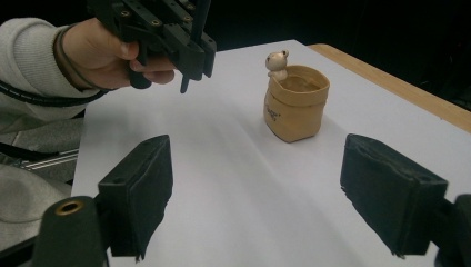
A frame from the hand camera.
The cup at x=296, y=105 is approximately 8 centimeters in width.
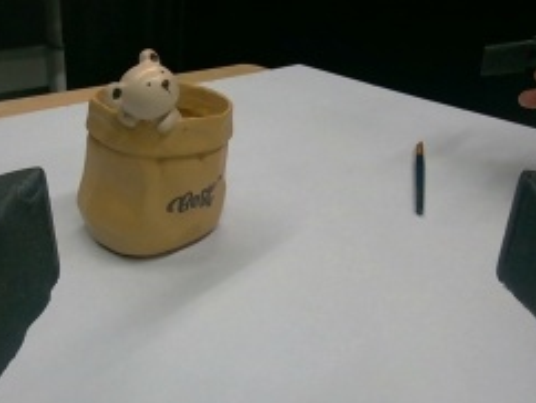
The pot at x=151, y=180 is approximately 7 centimeters in width.
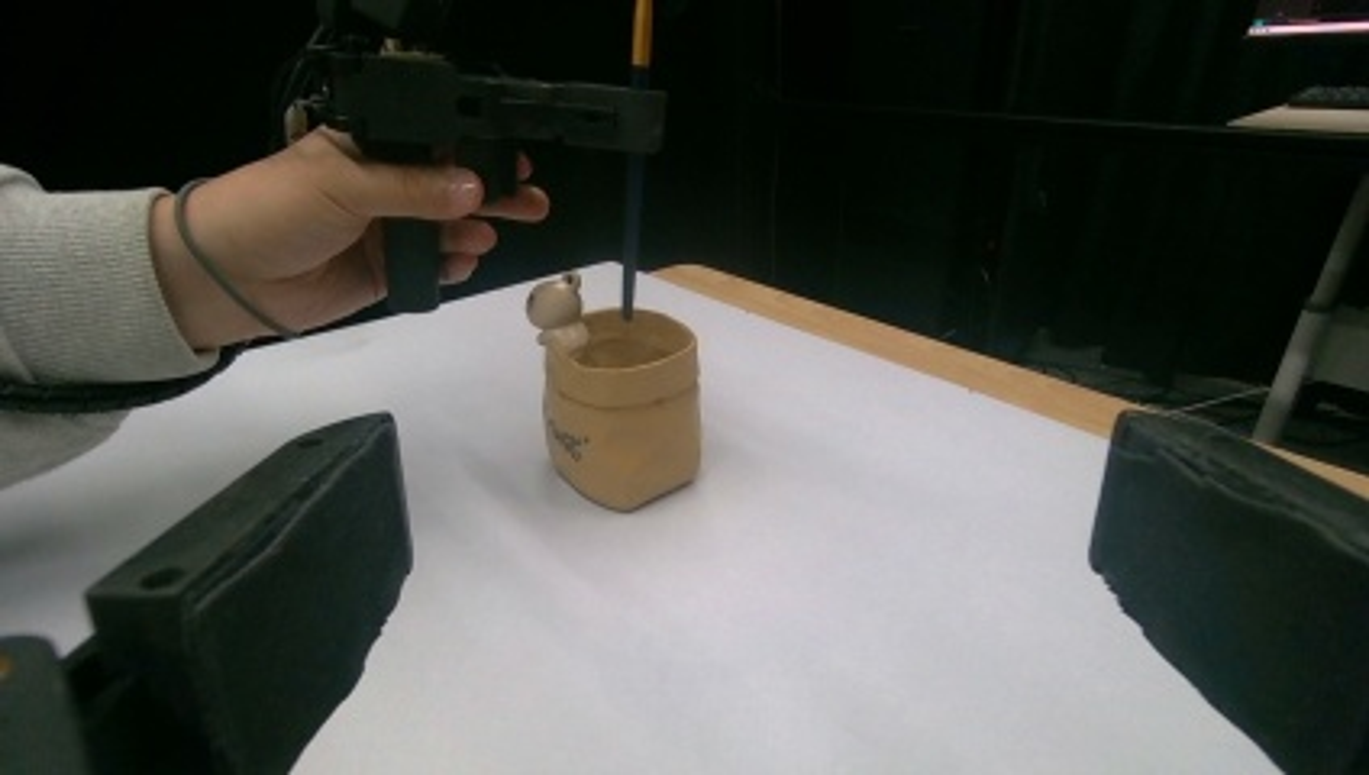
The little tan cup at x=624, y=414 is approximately 8 centimeters in width.
